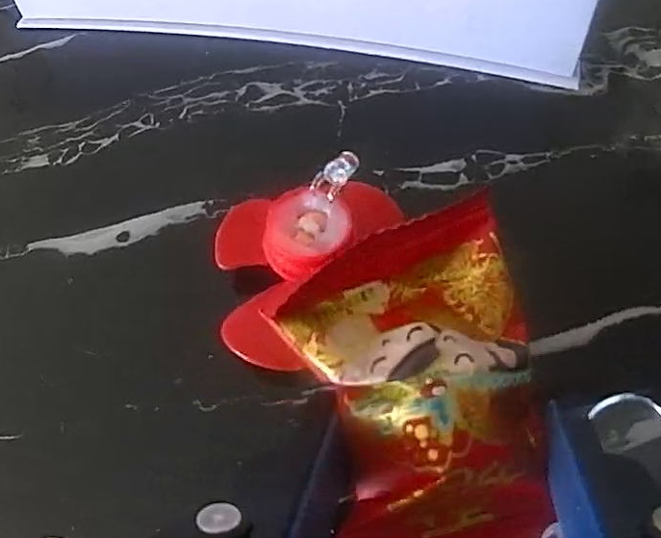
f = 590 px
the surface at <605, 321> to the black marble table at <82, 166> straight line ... 0.16 m
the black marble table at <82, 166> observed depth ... 0.17 m
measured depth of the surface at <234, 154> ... 0.17 m
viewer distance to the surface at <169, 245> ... 0.16 m
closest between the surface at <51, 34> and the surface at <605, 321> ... The surface at <605, 321>
